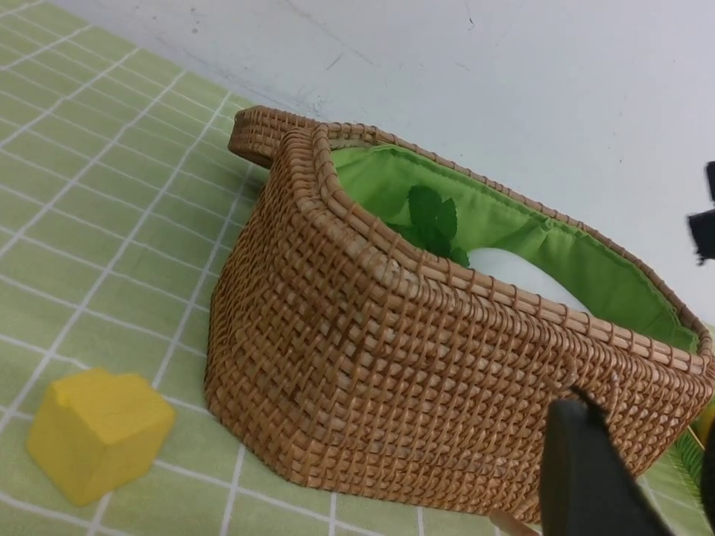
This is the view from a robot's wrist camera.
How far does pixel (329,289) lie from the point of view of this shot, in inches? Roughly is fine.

11

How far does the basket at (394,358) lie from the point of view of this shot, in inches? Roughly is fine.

11

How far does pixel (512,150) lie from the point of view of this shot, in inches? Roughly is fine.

29

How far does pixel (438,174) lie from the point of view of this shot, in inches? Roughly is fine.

16

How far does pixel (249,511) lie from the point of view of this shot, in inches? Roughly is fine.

11

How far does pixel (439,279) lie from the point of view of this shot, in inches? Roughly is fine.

11

